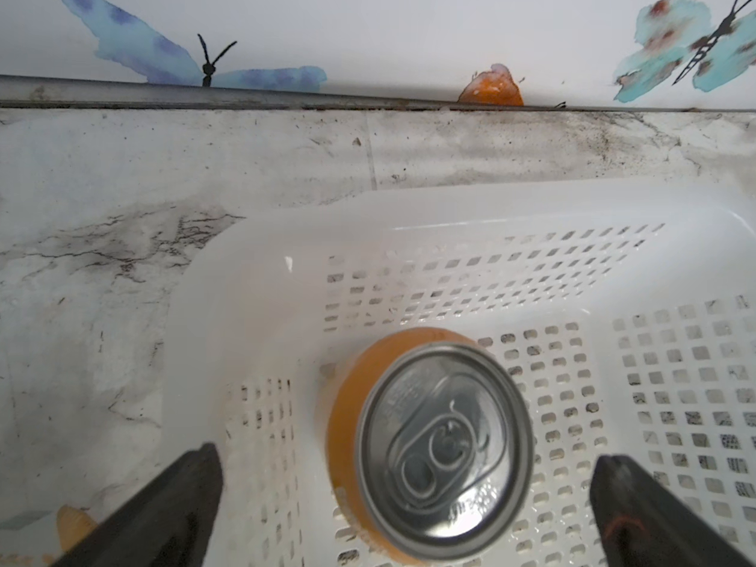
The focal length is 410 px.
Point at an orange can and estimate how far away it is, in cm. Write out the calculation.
Location: (428, 422)
Endpoints: (326, 459), (530, 430)
Span in pixels = √((530 − 326)² + (459 − 430)²) = 206 px
True span ≈ 6.0 cm
Depth = focal length × true span / span in pixels = 410 × 6.0 / 206 = 11.9 cm
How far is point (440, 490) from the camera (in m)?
0.11
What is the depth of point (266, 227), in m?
0.13
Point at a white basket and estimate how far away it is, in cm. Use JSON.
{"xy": [625, 289], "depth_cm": 23.4}
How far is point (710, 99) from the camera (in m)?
0.35
